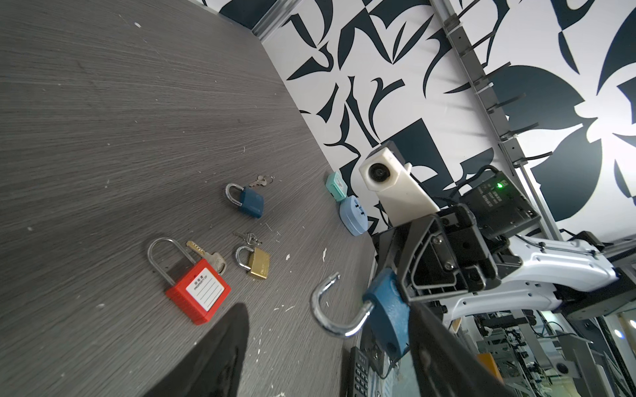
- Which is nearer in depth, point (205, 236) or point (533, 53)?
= point (205, 236)
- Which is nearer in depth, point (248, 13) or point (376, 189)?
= point (376, 189)
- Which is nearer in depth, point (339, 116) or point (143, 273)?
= point (143, 273)
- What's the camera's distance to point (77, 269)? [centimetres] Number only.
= 17.2
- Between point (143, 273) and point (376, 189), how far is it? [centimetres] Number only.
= 23.1
